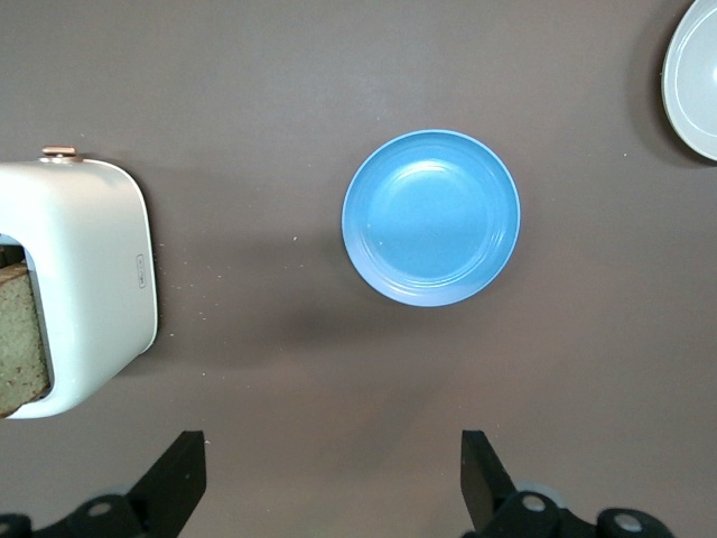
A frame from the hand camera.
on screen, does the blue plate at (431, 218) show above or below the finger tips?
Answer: above
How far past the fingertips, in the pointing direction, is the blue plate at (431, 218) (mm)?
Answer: about 345 mm
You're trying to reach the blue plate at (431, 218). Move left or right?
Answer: right
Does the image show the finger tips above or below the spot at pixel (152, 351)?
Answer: below
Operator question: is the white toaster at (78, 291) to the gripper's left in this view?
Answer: yes
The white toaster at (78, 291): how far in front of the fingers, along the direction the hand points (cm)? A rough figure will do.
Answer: about 21 cm
